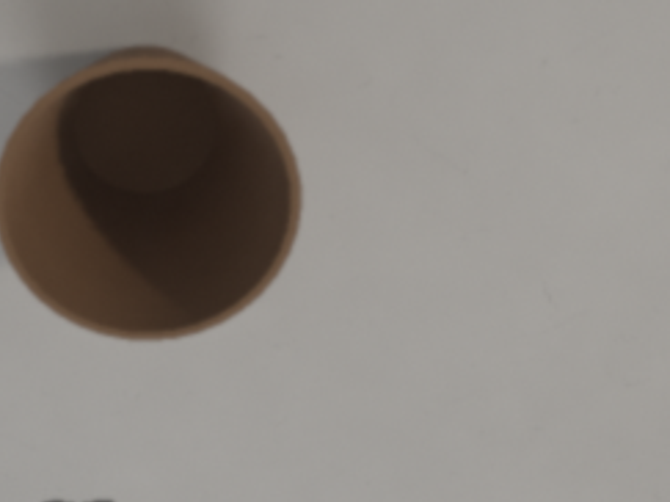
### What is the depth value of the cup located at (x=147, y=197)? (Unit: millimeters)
281 mm

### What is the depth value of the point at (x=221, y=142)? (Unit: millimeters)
273 mm

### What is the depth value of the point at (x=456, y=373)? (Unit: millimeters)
364 mm

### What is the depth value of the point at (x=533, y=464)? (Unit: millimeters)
399 mm

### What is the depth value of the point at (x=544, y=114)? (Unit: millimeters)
315 mm

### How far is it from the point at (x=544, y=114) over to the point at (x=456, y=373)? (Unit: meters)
0.122 m

